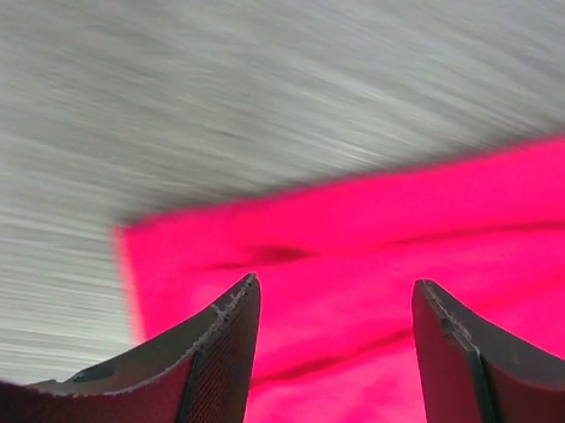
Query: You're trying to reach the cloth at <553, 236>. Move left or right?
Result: right
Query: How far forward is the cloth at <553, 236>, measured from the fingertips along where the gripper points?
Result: 0.100 m
